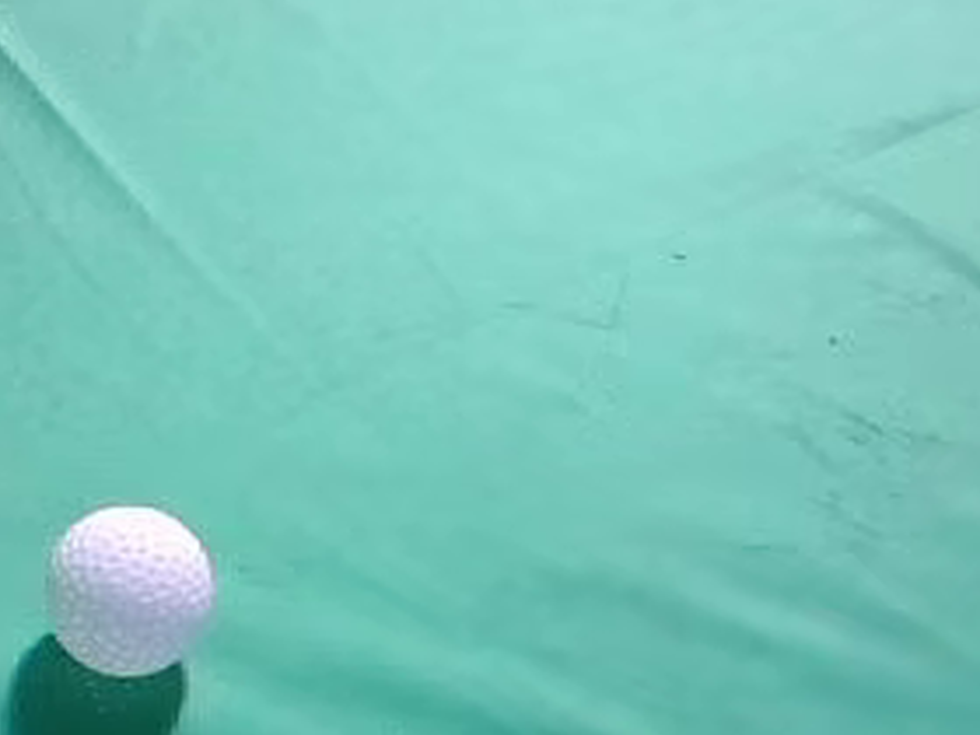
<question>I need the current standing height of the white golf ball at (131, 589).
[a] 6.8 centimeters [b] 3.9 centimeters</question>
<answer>[b] 3.9 centimeters</answer>
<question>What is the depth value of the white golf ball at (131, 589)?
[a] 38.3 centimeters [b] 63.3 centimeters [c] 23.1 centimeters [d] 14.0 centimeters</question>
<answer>[a] 38.3 centimeters</answer>
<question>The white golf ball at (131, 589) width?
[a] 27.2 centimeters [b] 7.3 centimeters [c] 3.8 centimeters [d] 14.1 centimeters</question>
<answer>[c] 3.8 centimeters</answer>
